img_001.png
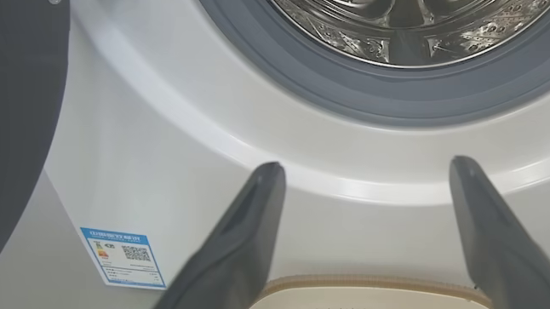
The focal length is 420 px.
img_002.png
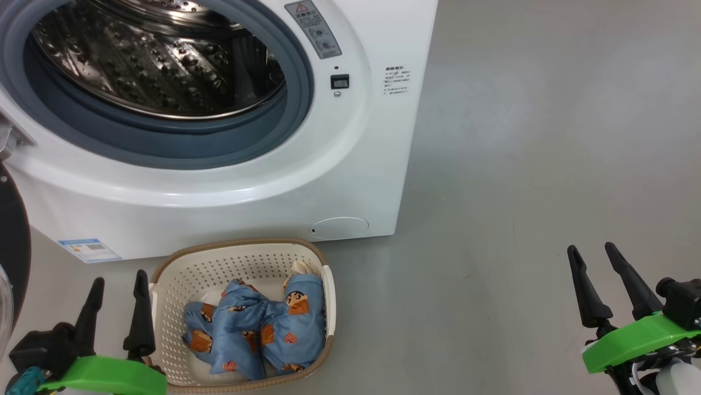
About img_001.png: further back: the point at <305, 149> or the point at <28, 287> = the point at <28, 287>
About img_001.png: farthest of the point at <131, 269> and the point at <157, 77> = the point at <131, 269>
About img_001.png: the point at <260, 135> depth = 14 inches
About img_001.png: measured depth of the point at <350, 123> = 14 inches
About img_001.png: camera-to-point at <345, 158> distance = 15 inches
